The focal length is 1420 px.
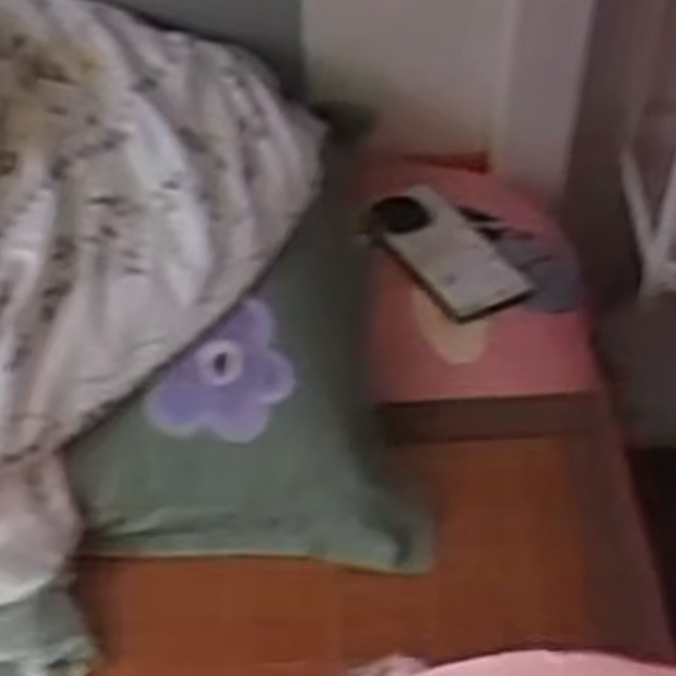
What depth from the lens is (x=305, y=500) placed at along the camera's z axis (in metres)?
1.000

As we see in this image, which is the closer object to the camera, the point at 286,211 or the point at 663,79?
the point at 286,211

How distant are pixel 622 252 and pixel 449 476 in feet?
1.320

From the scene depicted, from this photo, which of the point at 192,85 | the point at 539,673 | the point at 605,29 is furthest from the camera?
the point at 605,29

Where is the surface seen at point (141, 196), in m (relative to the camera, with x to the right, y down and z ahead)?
(-0.142, -0.103, 1.035)

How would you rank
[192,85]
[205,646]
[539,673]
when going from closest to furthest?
[539,673], [205,646], [192,85]

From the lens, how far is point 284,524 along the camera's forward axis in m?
1.002

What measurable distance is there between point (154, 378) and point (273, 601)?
17.9 centimetres

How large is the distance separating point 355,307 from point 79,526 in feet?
0.999

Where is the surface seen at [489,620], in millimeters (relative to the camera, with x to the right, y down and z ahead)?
(107, 200, 998)

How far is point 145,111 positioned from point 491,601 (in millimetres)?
438

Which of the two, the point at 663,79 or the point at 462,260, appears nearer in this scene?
the point at 462,260

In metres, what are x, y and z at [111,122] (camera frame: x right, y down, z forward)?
(-0.168, -0.159, 1.058)

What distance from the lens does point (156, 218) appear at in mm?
1029

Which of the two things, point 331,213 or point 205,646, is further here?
point 331,213

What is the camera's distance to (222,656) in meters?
0.978

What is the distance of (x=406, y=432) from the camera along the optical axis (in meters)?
1.050

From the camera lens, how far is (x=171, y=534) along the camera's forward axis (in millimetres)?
1006

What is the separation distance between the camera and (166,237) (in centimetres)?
102.1

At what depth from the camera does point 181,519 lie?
0.998m

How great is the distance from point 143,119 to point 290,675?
0.419 m

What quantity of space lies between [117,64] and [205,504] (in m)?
0.337

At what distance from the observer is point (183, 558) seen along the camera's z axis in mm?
1017
